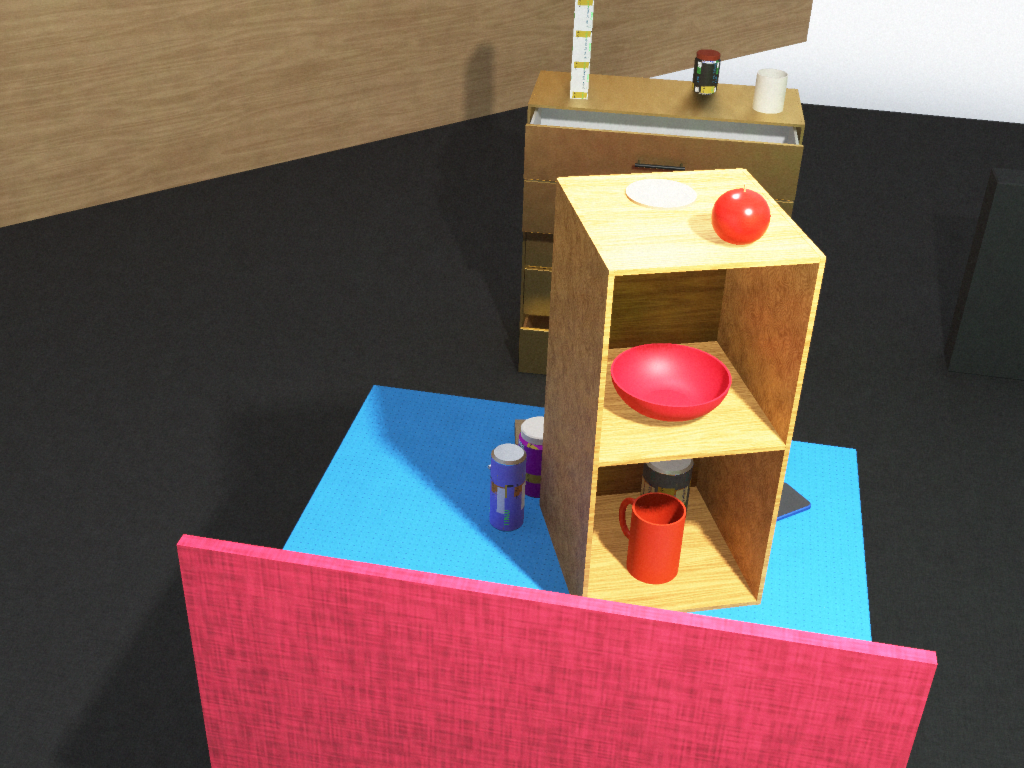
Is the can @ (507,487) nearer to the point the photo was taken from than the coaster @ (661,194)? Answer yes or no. no
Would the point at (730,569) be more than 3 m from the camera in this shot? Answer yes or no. no
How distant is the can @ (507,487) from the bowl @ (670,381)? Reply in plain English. Approximately 0.30 m.
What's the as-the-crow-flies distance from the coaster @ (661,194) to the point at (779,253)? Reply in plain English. My estimate is 0.20 m.
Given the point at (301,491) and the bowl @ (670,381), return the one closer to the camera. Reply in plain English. I'd say the bowl @ (670,381).
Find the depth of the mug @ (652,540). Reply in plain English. It's about 1.69 m away.
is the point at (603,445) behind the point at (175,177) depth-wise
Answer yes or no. no
